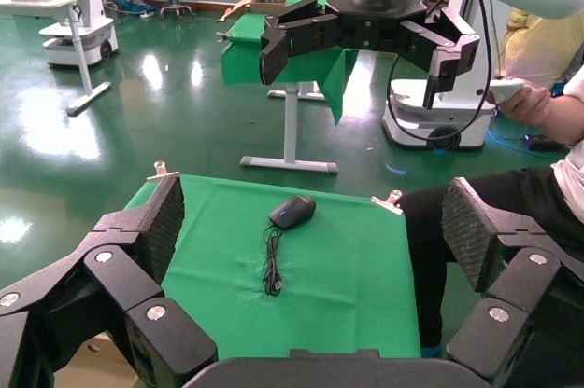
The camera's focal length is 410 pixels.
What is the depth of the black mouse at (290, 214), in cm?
88.5
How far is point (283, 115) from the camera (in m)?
2.836
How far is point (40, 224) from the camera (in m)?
1.848
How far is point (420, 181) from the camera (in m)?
2.196
